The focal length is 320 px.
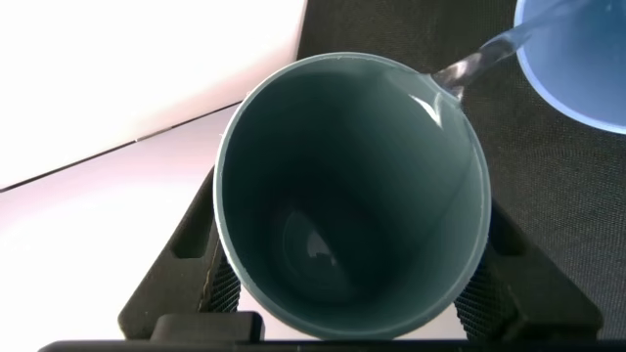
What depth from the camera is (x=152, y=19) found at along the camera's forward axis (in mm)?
289

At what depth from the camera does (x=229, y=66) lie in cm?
39.2

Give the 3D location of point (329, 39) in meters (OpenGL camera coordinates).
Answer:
(0.025, 0.153, -0.356)

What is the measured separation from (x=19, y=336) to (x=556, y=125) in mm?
510

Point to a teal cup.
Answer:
[353, 196]

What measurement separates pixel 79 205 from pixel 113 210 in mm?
41

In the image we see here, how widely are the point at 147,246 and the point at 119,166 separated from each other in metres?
0.114

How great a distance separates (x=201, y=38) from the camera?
336 millimetres

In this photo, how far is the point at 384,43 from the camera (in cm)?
29.6

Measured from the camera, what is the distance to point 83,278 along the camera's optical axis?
0.343m

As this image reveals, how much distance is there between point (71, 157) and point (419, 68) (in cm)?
41.0

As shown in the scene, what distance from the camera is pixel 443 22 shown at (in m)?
0.243

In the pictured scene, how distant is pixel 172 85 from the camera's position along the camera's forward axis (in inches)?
14.65

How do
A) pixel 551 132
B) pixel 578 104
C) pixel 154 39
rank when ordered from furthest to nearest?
pixel 154 39
pixel 551 132
pixel 578 104

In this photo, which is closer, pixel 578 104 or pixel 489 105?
pixel 578 104

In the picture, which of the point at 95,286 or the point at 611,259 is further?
the point at 95,286

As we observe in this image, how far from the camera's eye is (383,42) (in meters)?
0.296

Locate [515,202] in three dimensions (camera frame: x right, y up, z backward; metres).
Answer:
(0.173, -0.023, -0.259)
